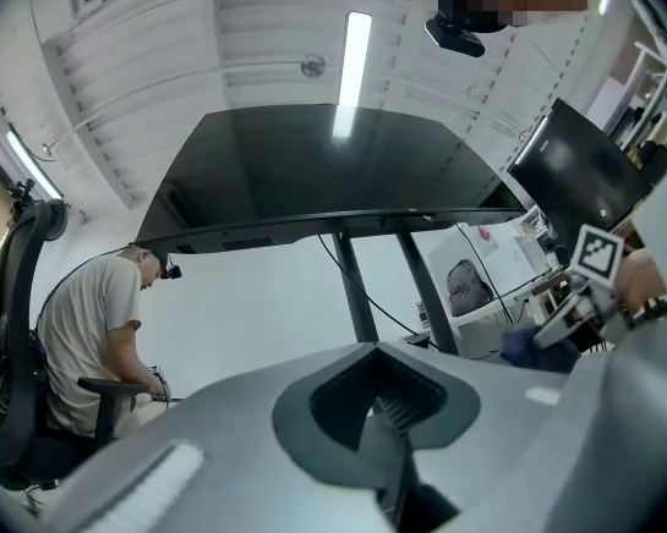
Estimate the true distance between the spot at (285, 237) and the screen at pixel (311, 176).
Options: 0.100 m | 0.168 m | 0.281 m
0.168 m
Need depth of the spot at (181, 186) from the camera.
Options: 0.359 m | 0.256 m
0.359 m
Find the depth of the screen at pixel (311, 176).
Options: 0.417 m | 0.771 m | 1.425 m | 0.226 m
0.417 m
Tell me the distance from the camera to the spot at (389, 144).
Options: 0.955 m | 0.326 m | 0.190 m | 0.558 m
0.558 m
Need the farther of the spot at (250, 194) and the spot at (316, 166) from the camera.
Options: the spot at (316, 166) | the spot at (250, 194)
the spot at (316, 166)
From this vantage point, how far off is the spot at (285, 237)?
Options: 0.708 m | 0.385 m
0.385 m
